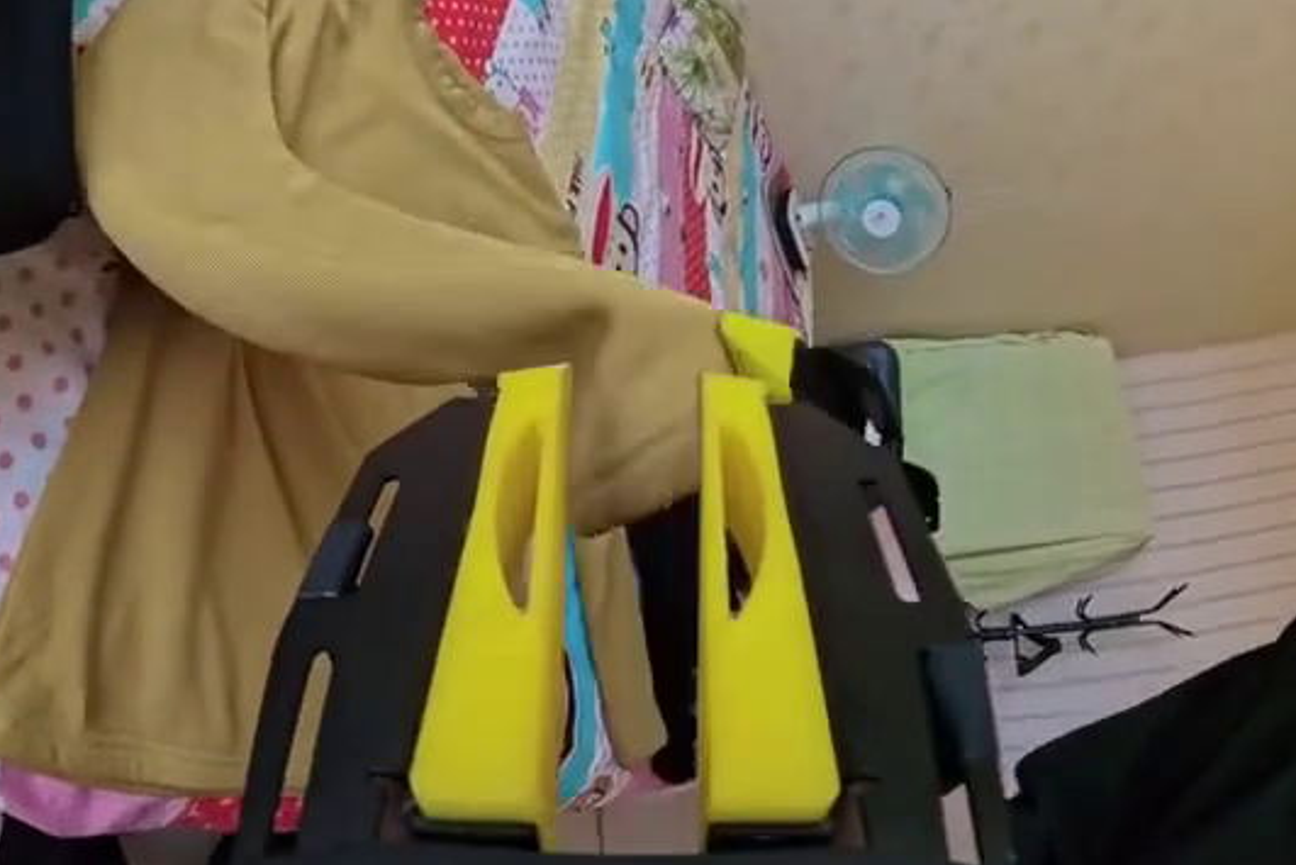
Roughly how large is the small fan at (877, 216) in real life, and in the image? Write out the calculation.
Physical size ≈ 32.2 cm
Opposite edges: (832, 168), (920, 262)
Size in the image = √((920 - 832)² + (262 - 168)²) = 129 px
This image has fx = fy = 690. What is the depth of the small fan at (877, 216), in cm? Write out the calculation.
Depth = focal length × physical size / size in the image = 690 × 32.2 / 129 = 172.2 cm
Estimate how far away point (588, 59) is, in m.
0.817
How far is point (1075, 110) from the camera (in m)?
1.517
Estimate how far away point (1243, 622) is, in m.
1.786
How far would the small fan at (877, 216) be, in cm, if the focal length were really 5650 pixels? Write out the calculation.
Depth = focal length × physical size / size in the image = 5650 × 32.2 / 129 = 1410.3 cm
